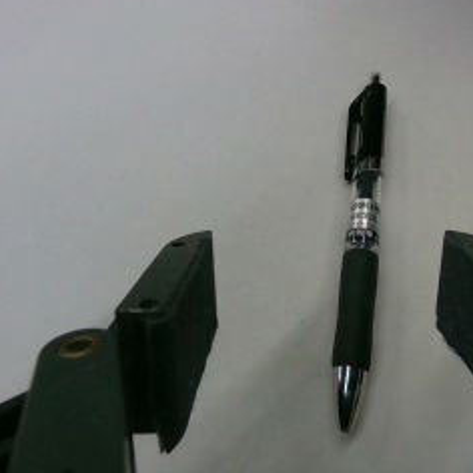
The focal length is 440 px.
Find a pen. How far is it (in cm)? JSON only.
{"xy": [365, 129], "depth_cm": 17.5}
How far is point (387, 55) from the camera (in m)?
0.22
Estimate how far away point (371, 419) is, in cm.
12.3
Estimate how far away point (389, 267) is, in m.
0.15
